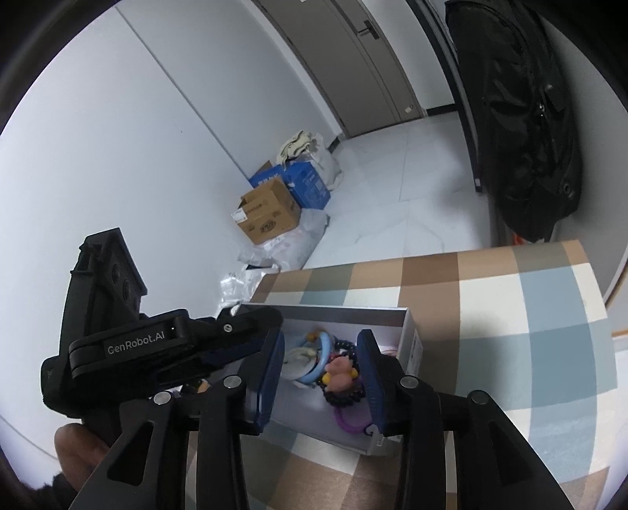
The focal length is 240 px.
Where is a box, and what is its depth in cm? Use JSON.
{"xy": [269, 211], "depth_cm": 105.3}
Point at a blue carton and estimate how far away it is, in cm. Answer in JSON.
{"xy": [302, 179], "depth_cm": 121.5}
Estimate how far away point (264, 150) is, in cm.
137.6
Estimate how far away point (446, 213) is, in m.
0.865
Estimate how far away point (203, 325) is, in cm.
11.0
